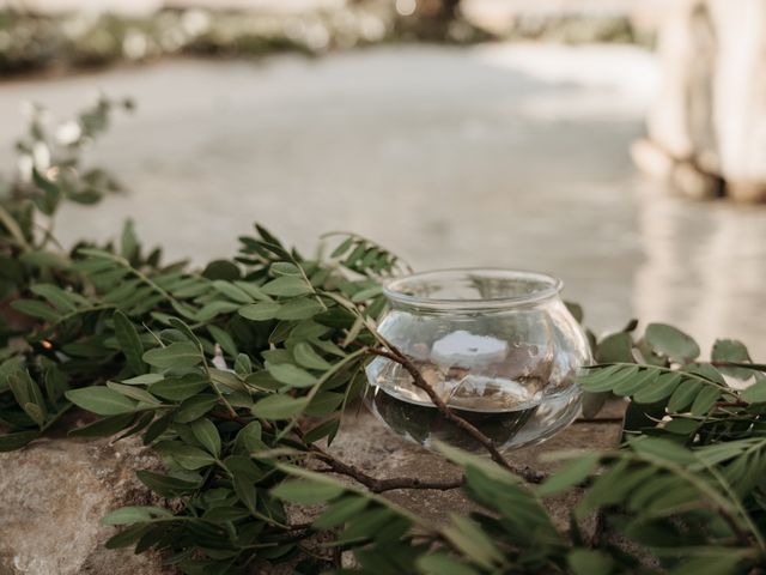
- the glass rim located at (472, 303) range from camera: 75.2 centimeters
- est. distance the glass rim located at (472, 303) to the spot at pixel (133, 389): 17.5 centimeters
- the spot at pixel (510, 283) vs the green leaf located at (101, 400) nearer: the green leaf located at (101, 400)
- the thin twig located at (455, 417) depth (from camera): 71.5 centimeters
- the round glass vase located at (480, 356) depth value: 76.4 centimeters
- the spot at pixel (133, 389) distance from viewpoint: 71.7 centimeters
